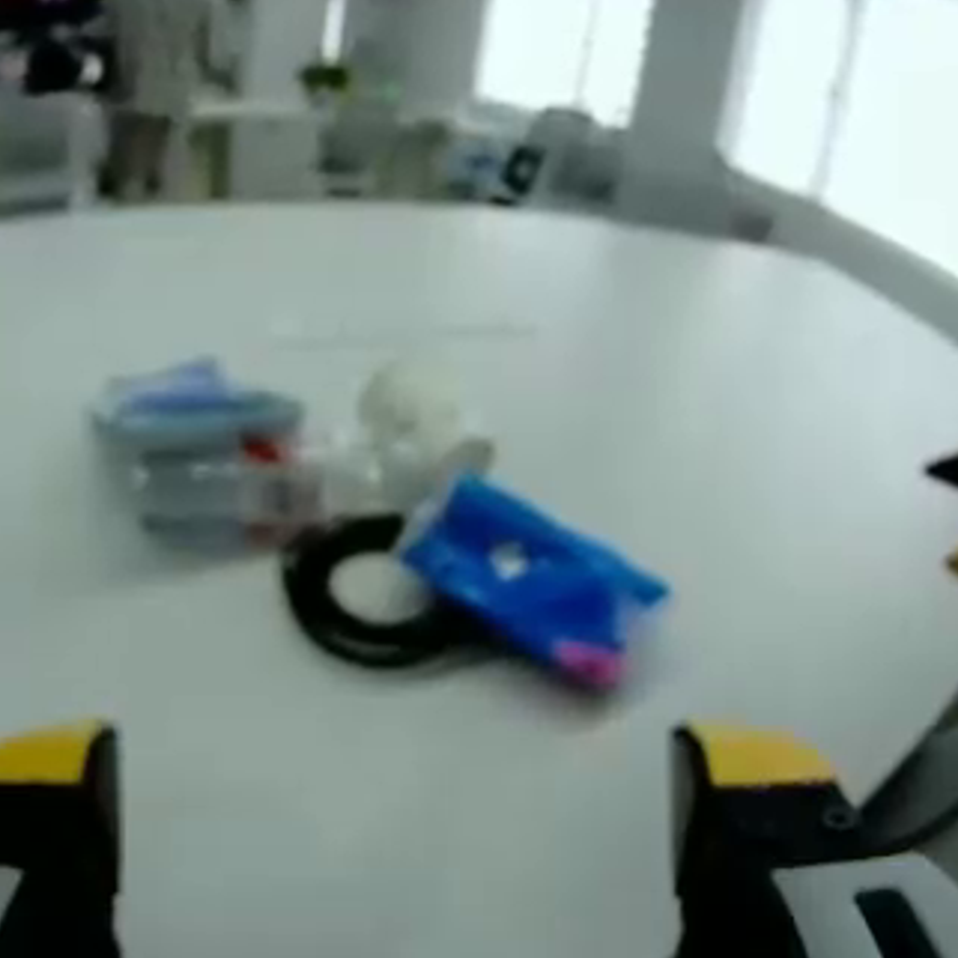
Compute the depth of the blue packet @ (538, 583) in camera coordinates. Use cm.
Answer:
Depth: 31.6 centimeters.
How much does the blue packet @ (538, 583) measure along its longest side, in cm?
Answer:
I'd put the blue packet @ (538, 583) at 12.9 centimeters.
